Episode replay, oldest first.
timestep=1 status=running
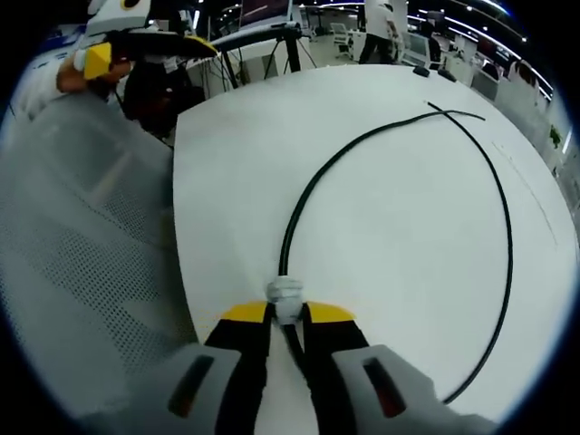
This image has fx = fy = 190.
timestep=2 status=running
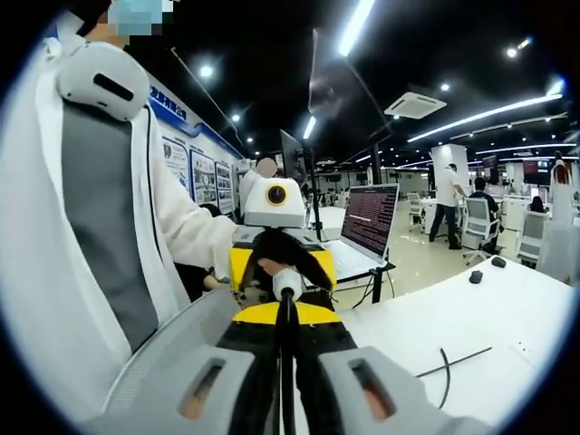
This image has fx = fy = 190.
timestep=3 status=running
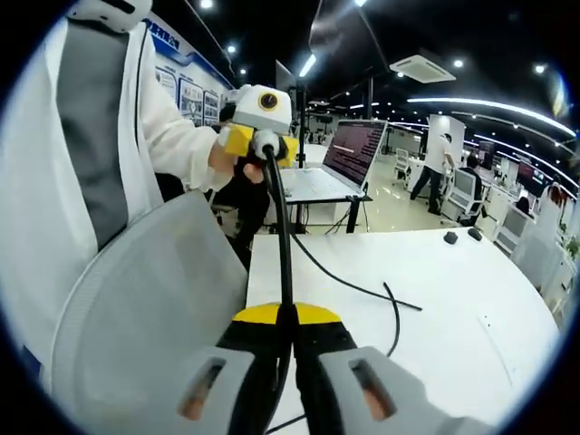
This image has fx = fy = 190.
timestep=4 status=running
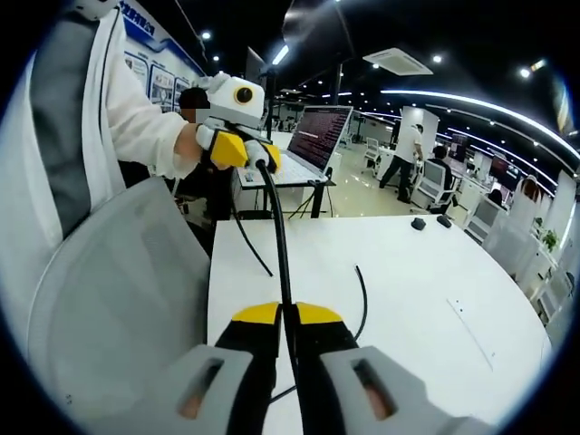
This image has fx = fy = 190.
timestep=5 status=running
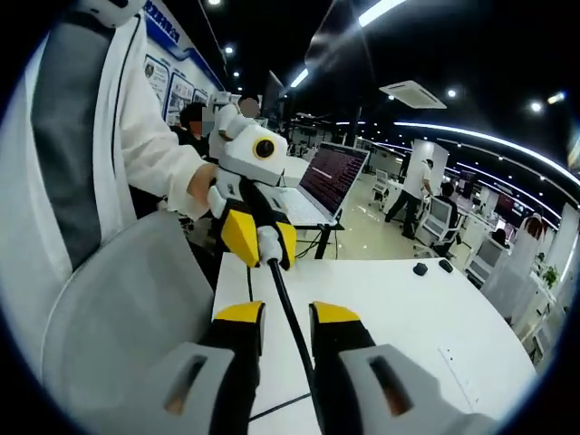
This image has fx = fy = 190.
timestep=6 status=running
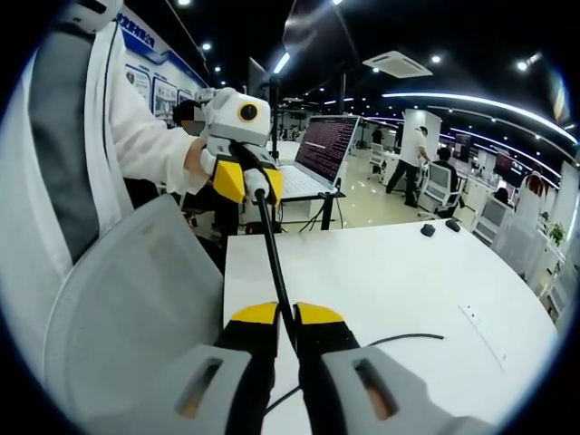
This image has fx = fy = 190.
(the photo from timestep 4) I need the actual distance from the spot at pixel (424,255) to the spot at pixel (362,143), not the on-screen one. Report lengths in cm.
570.8 centimeters.

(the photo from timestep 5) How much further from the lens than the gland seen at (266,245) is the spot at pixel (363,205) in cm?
429.3 centimeters.

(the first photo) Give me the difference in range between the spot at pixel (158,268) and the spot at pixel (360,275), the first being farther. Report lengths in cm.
2.9 centimeters.

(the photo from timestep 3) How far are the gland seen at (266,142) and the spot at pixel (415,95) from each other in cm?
566.5 centimeters.

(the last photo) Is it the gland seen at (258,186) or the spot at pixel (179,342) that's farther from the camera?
The spot at pixel (179,342).

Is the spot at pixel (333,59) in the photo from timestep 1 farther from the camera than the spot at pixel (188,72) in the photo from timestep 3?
Yes.

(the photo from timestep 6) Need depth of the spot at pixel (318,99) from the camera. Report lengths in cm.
446.0 centimeters.

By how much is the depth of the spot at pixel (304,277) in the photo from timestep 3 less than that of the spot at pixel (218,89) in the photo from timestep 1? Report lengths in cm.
71.5 centimeters.

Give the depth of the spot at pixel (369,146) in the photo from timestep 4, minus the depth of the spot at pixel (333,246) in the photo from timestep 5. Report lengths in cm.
179.4 centimeters.

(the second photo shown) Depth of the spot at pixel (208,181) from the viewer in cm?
288.6 centimeters.

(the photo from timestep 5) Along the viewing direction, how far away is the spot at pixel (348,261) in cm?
67.8 centimeters.

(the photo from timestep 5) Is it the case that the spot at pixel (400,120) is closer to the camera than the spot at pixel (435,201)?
No.

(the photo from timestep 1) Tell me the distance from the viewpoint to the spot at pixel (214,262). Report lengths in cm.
15.2 centimeters.

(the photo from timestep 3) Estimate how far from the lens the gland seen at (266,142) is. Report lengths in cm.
13.3 centimeters.

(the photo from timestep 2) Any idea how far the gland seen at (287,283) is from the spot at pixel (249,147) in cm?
498.6 centimeters.

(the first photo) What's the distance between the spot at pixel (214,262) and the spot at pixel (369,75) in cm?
55.7 centimeters.

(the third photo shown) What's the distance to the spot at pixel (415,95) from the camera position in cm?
342.1 centimeters.

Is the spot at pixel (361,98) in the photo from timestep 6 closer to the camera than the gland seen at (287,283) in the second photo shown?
No.

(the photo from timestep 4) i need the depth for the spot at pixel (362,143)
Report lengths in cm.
533.3 centimeters.

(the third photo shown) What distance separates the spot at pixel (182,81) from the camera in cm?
178.3 centimeters.

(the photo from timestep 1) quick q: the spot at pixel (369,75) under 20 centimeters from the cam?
No.

